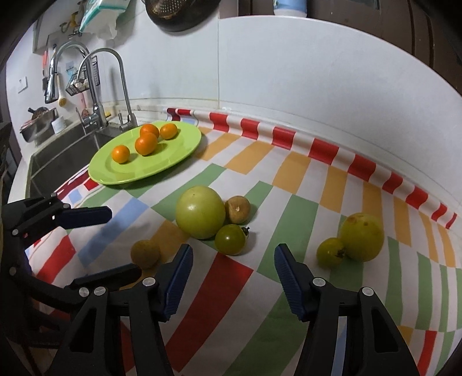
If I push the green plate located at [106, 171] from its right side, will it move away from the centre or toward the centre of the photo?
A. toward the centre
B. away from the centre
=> B
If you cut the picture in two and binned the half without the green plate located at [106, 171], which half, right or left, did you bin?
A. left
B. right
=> B
